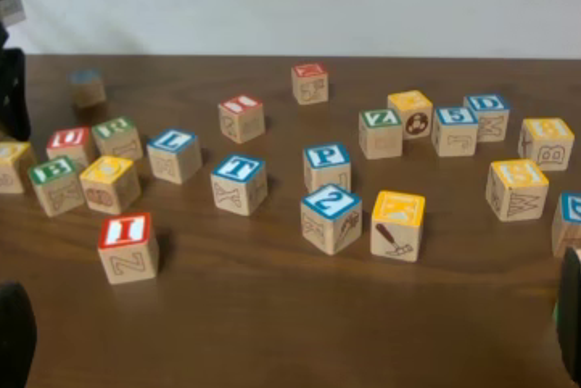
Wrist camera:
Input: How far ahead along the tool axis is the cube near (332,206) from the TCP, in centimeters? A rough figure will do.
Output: 22 cm.
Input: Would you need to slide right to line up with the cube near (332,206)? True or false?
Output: True.
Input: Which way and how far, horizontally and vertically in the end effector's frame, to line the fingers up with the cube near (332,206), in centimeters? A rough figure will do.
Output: 2 cm to the right, 11 cm down.
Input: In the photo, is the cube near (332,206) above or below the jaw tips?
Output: Above.
